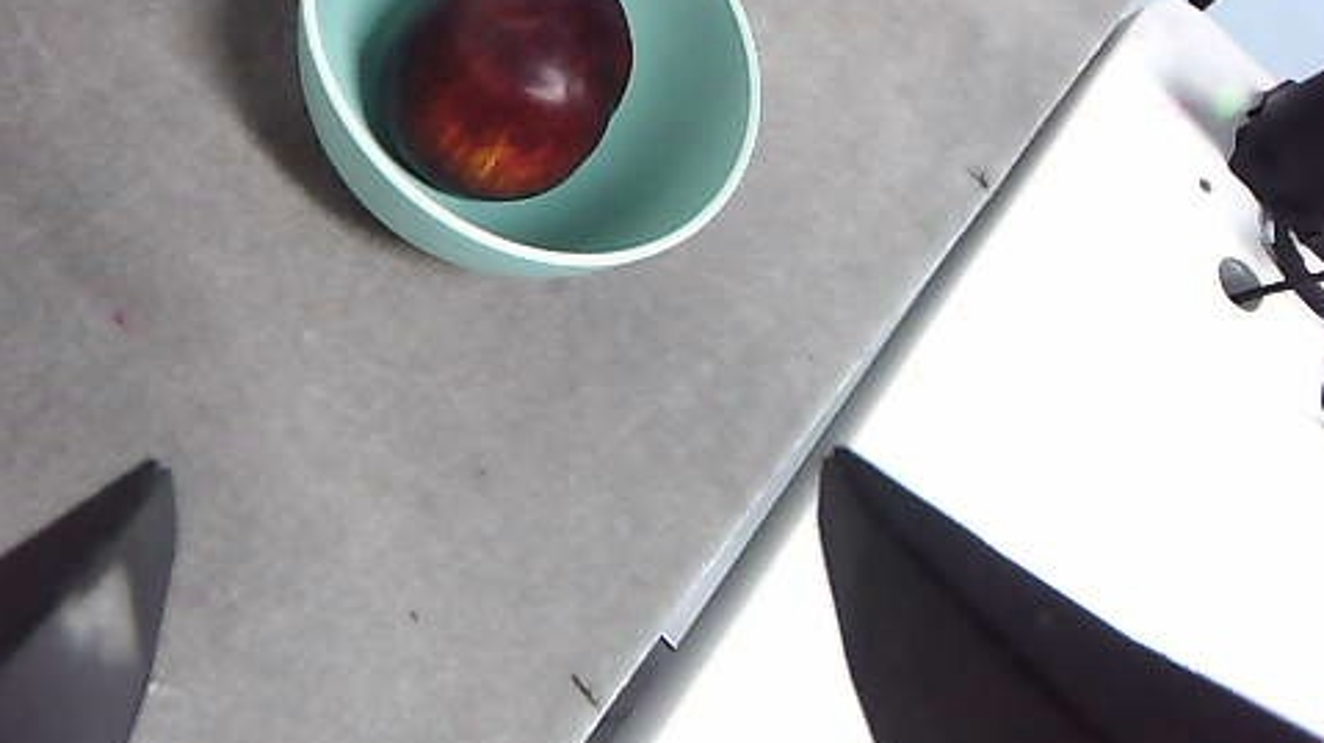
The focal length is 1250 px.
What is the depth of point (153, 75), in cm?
32.0
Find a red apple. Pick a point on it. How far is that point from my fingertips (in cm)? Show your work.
Where the fingertips would meet: at (511, 491), depth ≈ 12.3 cm
Red apple: at (515, 64), depth ≈ 29.6 cm
Forward = object depth - fingertip depth = 29.6 - 12.3 = 17.3 cm
Right of the fingertips ≈ 0.2 cm
Down from the fingertips ≈ -5.9 cm
Distance = √(forward² + right² + down²) = √(17.3² + 0.2² + (-5.9)²) = 18.3 cm
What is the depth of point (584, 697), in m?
0.30
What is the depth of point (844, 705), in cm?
32.6
